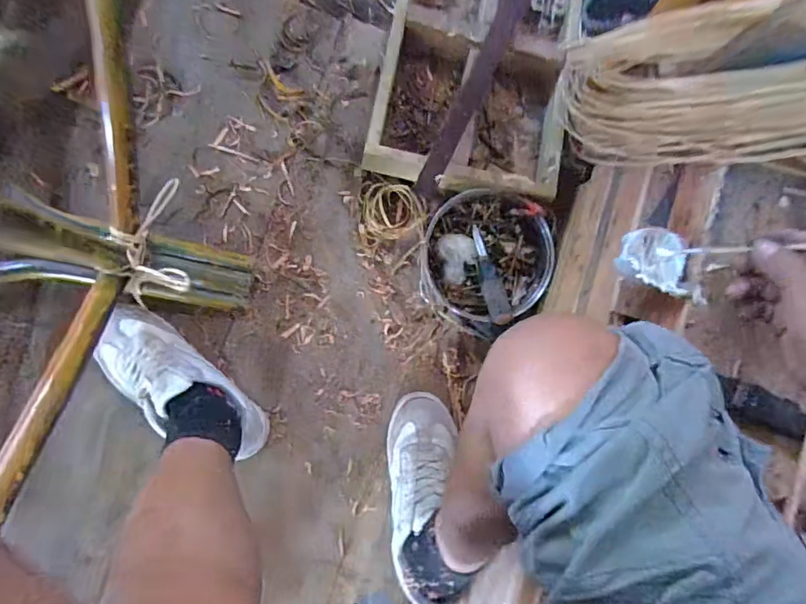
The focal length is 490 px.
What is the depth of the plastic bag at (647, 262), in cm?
43.3
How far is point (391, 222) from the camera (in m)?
0.664
